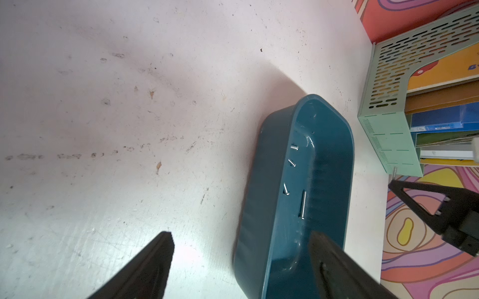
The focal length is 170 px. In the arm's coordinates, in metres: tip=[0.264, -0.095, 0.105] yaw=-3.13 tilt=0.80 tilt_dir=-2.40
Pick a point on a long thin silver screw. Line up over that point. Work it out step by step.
Long thin silver screw: pixel (303, 200)
Where the gripper would land: (183, 202)
Gap right in the picture ≈ 0.206 m
Gap up in the picture ≈ -0.032 m
Picture right, in the arm's axes = (cos(yaw), sin(yaw)) = (cos(-3.13), sin(-3.13)) = (-1.000, -0.012)
Picture up, in the arm's axes = (-sin(yaw), cos(yaw)) = (0.012, -1.000)
Move = gap right × picture right + gap up × picture up = 0.206 × (-1.000, -0.012) + (-0.032) × (0.012, -1.000) = (-0.206, 0.030) m
New position = tip + move = (0.264, -0.095) + (-0.206, 0.030) = (0.058, -0.065) m
Distance to move = √((-0.206)² + 0.030²) = 0.208 m
Lined up already (within 0.02 m)? 0.208 ≥ 0.02, so no
